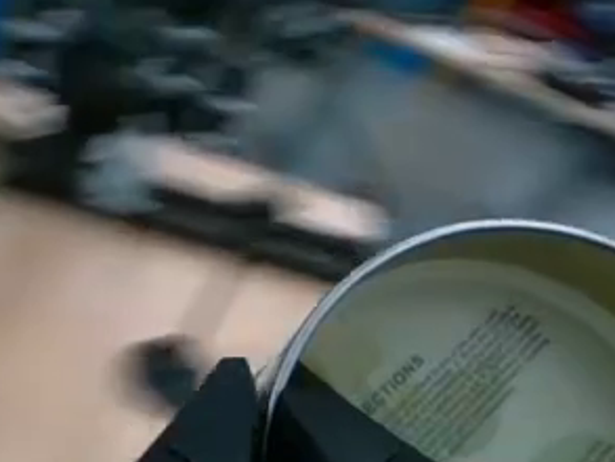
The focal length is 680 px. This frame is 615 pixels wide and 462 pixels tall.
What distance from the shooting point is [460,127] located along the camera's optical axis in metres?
3.043

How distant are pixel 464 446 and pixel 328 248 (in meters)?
0.599

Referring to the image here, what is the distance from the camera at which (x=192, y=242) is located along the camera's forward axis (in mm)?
641

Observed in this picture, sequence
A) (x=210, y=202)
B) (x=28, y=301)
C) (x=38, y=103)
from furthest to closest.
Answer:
1. (x=210, y=202)
2. (x=38, y=103)
3. (x=28, y=301)

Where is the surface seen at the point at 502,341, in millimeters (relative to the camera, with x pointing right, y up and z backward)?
(36, -21, -136)

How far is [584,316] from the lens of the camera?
0.459 ft

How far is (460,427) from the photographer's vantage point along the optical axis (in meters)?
0.132

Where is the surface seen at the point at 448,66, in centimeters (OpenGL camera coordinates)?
(43.2, 52.0, -230.7)

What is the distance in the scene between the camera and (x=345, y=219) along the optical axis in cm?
81.2

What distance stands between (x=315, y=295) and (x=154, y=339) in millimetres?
212

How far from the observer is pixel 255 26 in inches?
14.20

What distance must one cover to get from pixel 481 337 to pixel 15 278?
439mm

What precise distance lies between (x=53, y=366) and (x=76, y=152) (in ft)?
0.700

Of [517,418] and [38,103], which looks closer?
[517,418]

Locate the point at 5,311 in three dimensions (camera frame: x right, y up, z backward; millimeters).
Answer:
(-217, -58, -461)

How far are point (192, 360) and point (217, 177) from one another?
0.274 metres

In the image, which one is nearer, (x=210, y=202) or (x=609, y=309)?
(x=609, y=309)

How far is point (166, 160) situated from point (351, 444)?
668 mm

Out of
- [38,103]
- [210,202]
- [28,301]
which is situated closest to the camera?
[28,301]

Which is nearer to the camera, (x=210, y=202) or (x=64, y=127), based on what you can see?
(x=64, y=127)

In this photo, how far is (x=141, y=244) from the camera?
23.72 inches

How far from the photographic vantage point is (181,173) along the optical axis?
71.0 centimetres

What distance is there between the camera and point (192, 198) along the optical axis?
2.216ft
